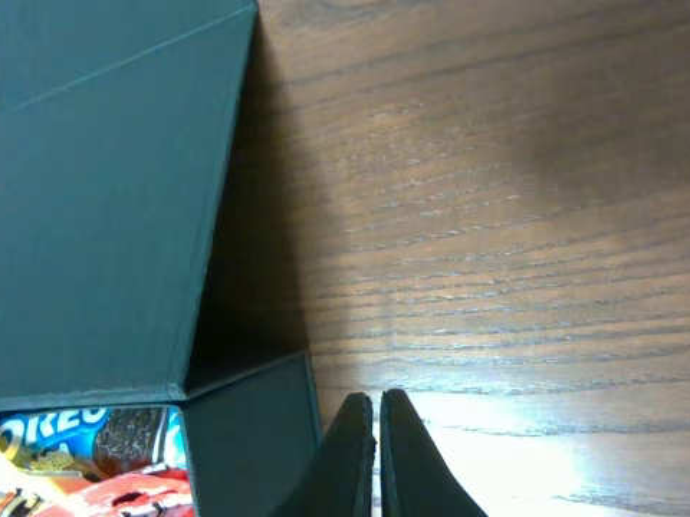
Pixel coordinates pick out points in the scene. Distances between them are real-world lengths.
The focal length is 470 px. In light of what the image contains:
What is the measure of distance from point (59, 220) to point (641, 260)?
24.4 centimetres

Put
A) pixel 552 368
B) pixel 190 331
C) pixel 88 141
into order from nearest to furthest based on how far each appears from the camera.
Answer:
1. pixel 190 331
2. pixel 552 368
3. pixel 88 141

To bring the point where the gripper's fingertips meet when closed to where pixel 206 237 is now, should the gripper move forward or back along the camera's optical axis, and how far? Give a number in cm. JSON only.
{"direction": "forward", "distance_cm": 7.4}

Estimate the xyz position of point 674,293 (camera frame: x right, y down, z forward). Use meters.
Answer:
(0.118, 0.013, 0.160)

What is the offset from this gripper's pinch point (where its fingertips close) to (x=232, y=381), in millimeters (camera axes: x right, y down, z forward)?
(-45, 10, 75)

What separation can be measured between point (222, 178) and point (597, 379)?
0.16m

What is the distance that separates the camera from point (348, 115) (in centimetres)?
20.9

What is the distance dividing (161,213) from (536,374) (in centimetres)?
16.0

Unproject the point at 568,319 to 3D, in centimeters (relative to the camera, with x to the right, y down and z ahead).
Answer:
(8.6, 2.3, 17.4)

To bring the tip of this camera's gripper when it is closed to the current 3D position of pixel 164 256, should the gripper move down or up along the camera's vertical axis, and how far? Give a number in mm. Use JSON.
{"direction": "up", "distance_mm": 35}

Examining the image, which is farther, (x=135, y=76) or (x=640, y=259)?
(x=135, y=76)

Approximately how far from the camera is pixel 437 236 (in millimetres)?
195

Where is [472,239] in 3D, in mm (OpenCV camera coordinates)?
(52, -8, 189)

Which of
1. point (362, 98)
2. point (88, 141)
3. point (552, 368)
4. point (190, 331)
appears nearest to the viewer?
point (190, 331)

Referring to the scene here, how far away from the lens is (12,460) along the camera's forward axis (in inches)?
8.98

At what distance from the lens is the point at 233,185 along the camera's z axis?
23.5 cm

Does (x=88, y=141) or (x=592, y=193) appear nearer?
(x=592, y=193)

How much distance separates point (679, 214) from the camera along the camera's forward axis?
159 millimetres

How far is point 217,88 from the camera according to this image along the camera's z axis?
20.8 centimetres

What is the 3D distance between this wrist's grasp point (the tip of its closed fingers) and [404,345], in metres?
0.11

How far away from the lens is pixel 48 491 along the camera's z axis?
0.702 ft

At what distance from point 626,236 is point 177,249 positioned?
0.539ft

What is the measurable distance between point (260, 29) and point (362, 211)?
10.4 cm

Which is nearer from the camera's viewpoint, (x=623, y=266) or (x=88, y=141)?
(x=623, y=266)

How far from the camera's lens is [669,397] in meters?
0.16

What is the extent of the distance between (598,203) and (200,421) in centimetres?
16.2

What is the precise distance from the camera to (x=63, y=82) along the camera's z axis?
0.920ft
